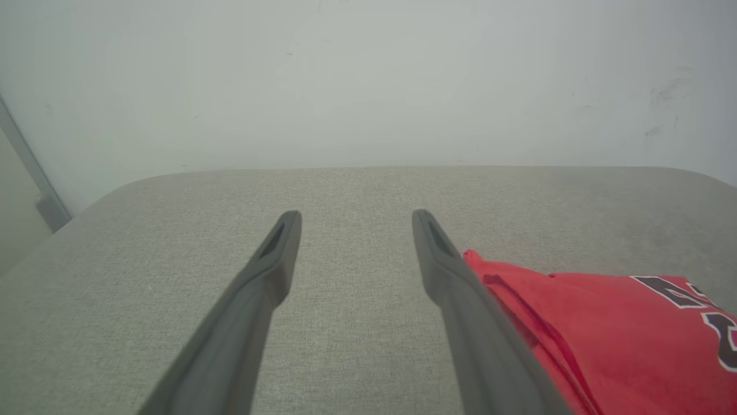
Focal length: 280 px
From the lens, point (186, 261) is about 0.283 m away.
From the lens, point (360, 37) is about 0.524 m away.
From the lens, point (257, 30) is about 0.510 m away.
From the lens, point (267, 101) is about 0.576 m away.
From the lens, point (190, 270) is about 0.272 m away.
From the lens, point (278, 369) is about 0.196 m away.
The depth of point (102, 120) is 0.580 m.
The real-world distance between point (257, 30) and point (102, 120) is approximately 0.398 m.
